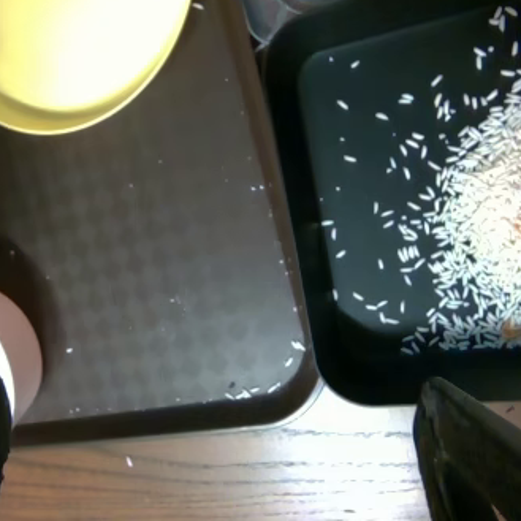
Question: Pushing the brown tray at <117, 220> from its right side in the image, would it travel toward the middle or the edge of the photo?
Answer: the edge

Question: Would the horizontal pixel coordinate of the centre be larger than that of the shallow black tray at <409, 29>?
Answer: no

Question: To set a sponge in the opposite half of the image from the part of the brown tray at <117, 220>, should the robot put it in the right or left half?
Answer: right

